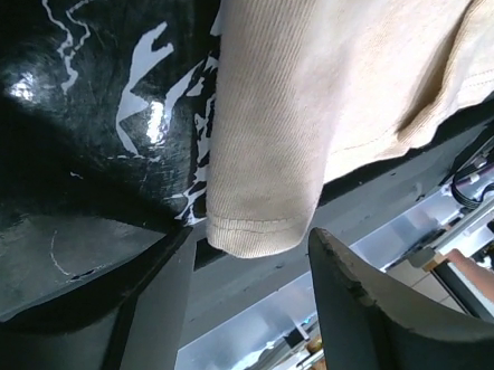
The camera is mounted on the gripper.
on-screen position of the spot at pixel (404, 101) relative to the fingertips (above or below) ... above
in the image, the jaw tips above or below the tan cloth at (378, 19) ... below
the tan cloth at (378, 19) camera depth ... 11cm
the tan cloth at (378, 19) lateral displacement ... right by 3cm
